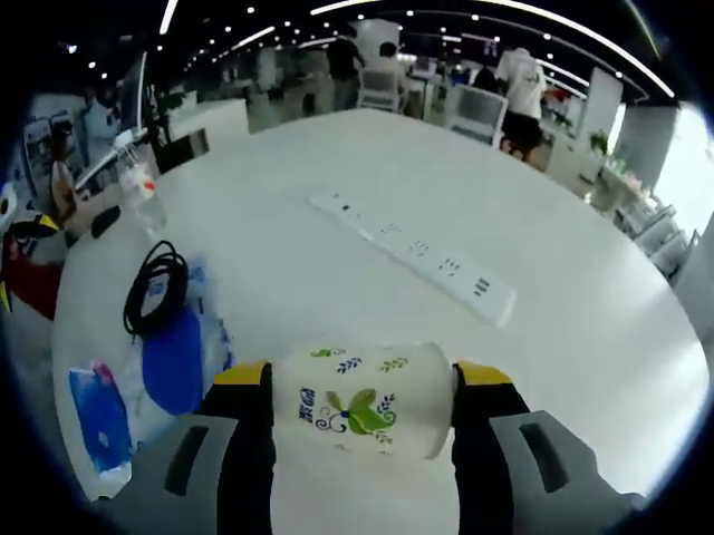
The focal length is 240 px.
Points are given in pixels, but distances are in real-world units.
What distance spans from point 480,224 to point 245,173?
42.0cm

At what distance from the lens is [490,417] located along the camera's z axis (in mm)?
59

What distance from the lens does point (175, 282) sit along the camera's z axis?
0.616ft

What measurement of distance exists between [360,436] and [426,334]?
128 millimetres

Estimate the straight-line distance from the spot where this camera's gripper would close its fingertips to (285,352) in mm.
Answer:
91

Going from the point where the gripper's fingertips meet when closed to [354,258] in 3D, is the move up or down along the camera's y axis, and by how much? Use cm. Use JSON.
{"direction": "up", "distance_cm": 6.1}

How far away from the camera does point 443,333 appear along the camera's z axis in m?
0.194

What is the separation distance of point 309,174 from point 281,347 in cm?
30.4

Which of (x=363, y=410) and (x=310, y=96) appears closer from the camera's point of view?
(x=363, y=410)

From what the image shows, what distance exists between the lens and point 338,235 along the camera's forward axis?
0.275m

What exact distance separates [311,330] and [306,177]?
276 mm

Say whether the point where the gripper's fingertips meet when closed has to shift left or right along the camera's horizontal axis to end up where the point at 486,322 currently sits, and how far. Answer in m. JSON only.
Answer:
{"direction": "right", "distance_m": 0.109}

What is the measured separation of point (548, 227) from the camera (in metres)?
0.320

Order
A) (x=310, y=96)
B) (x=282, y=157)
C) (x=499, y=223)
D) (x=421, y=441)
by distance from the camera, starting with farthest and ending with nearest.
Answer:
(x=310, y=96)
(x=282, y=157)
(x=499, y=223)
(x=421, y=441)

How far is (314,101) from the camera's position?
3707 millimetres

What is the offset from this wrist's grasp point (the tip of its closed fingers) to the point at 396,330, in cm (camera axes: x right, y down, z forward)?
(1.8, 0.3, 6.8)

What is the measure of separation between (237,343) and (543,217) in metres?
0.504

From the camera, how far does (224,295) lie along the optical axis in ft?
0.690

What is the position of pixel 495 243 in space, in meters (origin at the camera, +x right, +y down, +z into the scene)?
(0.180, -0.026, 0.280)

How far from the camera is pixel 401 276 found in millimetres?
237

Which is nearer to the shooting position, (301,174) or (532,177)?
(301,174)

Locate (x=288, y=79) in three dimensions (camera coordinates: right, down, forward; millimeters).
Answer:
(-1462, -3657, 3482)

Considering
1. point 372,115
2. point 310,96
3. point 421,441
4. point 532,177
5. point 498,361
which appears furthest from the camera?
point 310,96

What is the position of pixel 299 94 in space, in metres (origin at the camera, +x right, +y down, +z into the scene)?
(-1.221, -3.314, 3.646)

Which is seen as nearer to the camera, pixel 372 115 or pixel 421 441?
pixel 421 441

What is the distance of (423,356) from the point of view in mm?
97

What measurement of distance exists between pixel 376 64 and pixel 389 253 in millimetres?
2945
